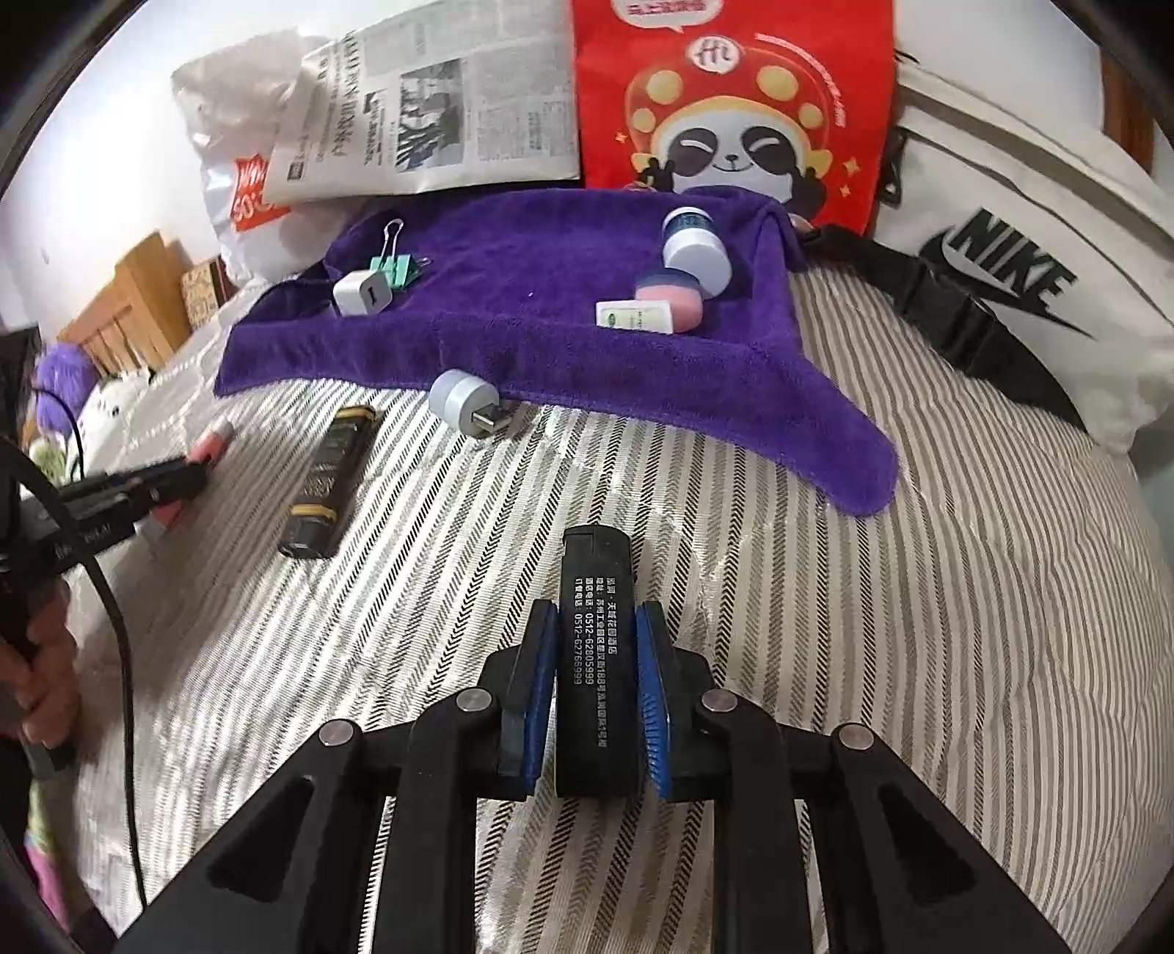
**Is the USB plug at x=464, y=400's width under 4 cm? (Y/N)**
Y

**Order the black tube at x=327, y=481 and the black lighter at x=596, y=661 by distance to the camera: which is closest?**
the black lighter

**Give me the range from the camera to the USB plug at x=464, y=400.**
16.6 cm

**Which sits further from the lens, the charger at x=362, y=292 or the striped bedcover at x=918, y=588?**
the charger

